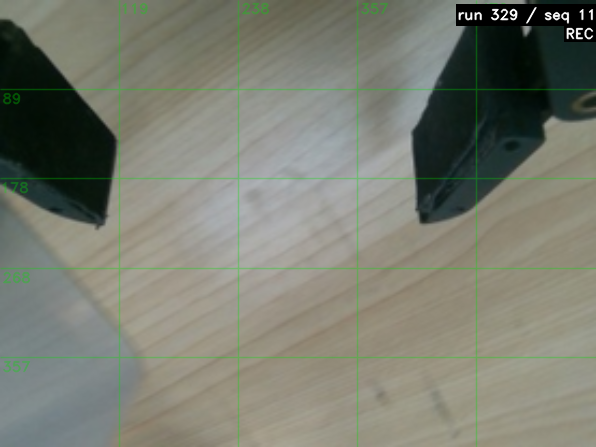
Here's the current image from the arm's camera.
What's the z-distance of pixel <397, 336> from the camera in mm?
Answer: 161 mm.
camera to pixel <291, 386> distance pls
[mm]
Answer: 173 mm.
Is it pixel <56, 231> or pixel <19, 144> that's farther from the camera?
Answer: Pixel <56, 231>.
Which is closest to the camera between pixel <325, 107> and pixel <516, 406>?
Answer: Pixel <325, 107>.
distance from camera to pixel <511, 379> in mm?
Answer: 167 mm.
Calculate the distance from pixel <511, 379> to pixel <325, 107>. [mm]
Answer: 136 mm.
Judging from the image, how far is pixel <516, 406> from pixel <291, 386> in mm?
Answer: 98 mm.
